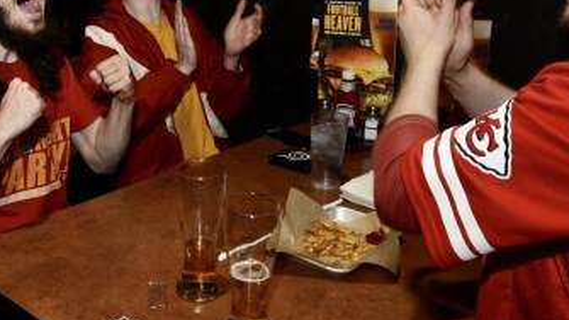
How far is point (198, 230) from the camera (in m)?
1.317
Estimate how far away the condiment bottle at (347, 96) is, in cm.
225.6
